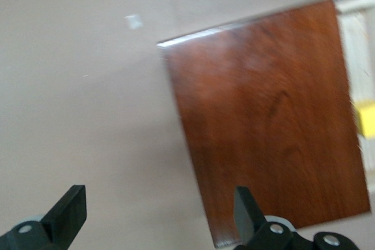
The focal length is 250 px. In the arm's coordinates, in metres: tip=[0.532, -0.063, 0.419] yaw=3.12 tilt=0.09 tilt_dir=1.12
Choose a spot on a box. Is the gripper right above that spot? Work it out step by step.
Box: pixel (272, 120)
Going straight down, the gripper lands at: (178, 91)
Offset right in the image ≈ 0.144 m
Offset up in the image ≈ -0.013 m
Image right, in the arm's axes = (cos(yaw), sin(yaw)) = (cos(3.12), sin(3.12)) = (-1.000, 0.022)
Image up, in the arm's axes = (-sin(yaw), cos(yaw)) = (-0.022, -1.000)
Move = offset right * image right + offset up * image up = 0.144 * (-1.000, 0.022) + (-0.013) * (-0.022, -1.000) = (-0.144, 0.016) m
Target = tip + move = (0.532, -0.063) + (-0.144, 0.016) = (0.388, -0.047) m
Length of the move = sqrt((-0.144)^2 + 0.016^2) = 0.145 m
Lined up (within 0.02 m)? 0.145 >= 0.02, so no
